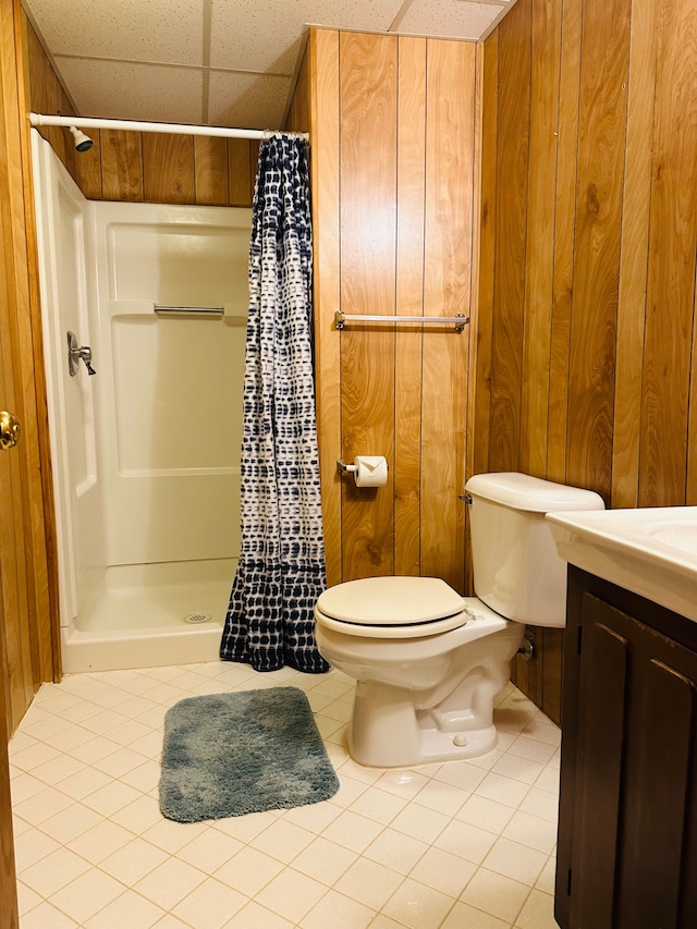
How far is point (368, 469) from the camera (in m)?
2.246
